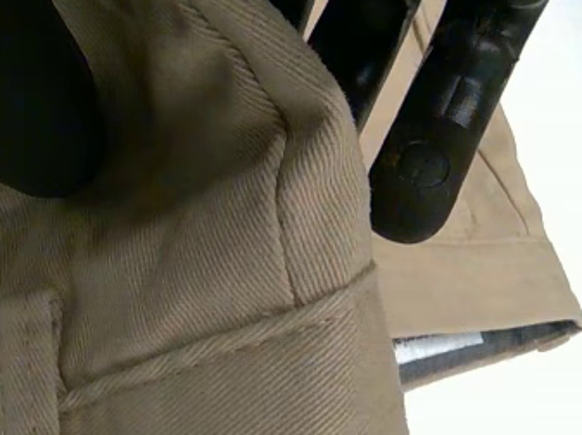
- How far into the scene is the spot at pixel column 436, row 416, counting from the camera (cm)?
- 26.6 centimeters
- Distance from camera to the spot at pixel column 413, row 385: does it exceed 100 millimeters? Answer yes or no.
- Yes
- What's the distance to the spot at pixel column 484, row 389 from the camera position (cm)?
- 29.4 centimeters
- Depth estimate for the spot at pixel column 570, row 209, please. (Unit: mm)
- 420 millimeters
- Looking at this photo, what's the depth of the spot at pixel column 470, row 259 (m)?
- 0.311 meters
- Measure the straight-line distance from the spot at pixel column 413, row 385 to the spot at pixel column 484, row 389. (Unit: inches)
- 1.8 inches
